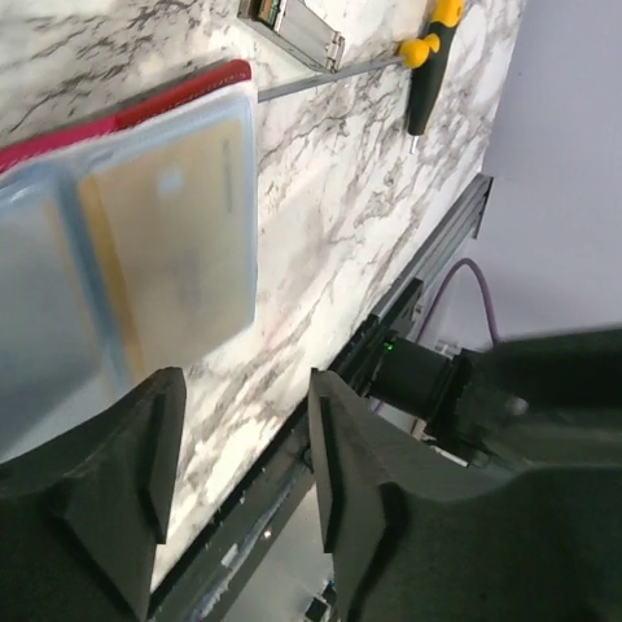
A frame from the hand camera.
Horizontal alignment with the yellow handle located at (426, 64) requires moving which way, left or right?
right

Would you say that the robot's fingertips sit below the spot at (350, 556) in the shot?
no

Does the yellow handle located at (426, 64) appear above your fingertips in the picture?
yes

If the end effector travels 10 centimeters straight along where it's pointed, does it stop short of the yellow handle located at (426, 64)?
yes

